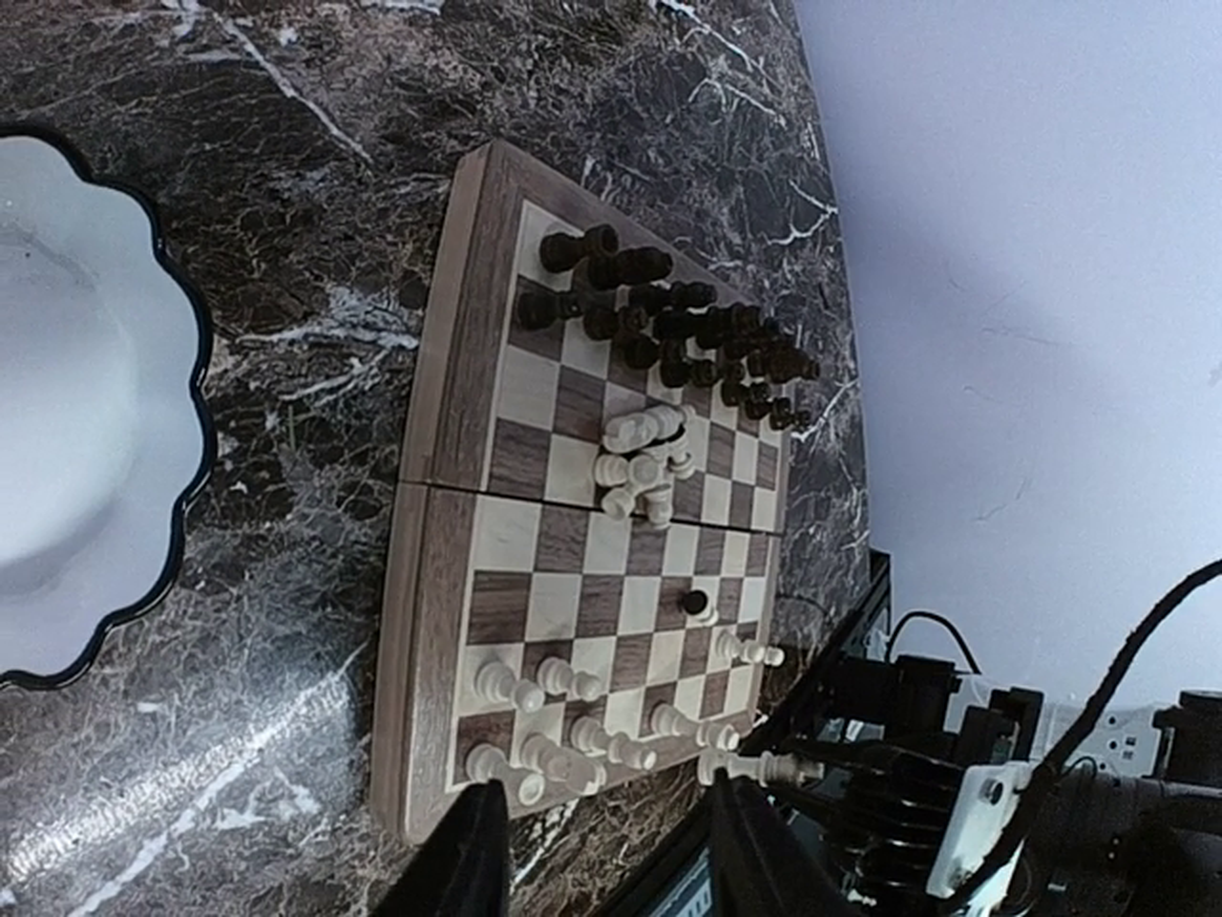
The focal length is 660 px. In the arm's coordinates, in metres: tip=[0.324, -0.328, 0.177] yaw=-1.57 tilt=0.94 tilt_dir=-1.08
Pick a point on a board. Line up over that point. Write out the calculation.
Board: at (510, 572)
Spot straight below the gripper: (239, 618)
Offset right in the image ≈ 0.103 m
Offset up in the image ≈ 0.006 m
Image right, in the arm's axes = (cos(yaw), sin(yaw)) = (cos(-1.57), sin(-1.57)) = (0.001, -1.000)
Image up, in the arm's axes = (-sin(yaw), cos(yaw)) = (1.000, 0.001)
Move = offset right × image right + offset up × image up = 0.103 × (0.001, -1.000) + 0.006 × (1.000, 0.001) = (0.006, -0.103) m
Goal = tip + move = (0.324, -0.328) + (0.006, -0.103) = (0.330, -0.431) m
Length of the move = √(0.006² + (-0.103)²) = 0.103 m
Lined up before moving (within 0.02 m)? 0.103 ≥ 0.02, so no
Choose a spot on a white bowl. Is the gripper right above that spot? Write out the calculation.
White bowl: at (107, 444)
Spot straight below the gripper: (239, 618)
Offset right in the image ≈ -0.044 m
Offset up in the image ≈ 0.060 m
Image right, in the arm's axes = (cos(yaw), sin(yaw)) = (cos(-1.57), sin(-1.57)) = (0.001, -1.000)
Image up, in the arm's axes = (-sin(yaw), cos(yaw)) = (1.000, 0.001)
Move = offset right × image right + offset up × image up = -0.044 × (0.001, -1.000) + 0.060 × (1.000, 0.001) = (0.060, 0.044) m
Goal = tip + move = (0.324, -0.328) + (0.060, 0.044) = (0.384, -0.284) m
Length of the move = √(0.060² + 0.044²) = 0.074 m
Lined up (within 0.02 m)? 0.074 ≥ 0.02, so no
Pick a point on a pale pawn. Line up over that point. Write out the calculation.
Pale pawn: at (485, 763)
Spot straight below the gripper: (239, 618)
Offset right in the image ≈ 0.080 m
Offset up in the image ≈ -0.068 m
Image right, in the arm's axes = (cos(yaw), sin(yaw)) = (cos(-1.57), sin(-1.57)) = (0.001, -1.000)
Image up, in the arm's axes = (-sin(yaw), cos(yaw)) = (1.000, 0.001)
Move = offset right × image right + offset up × image up = 0.080 × (0.001, -1.000) + (-0.068) × (1.000, 0.001) = (-0.068, -0.080) m
Goal = tip + move = (0.324, -0.328) + (-0.068, -0.080) = (0.256, -0.408) m
Length of the move = √((-0.068)² + (-0.080)²) = 0.105 m
Lined up before moving (within 0.02 m)? 0.105 ≥ 0.02, so no
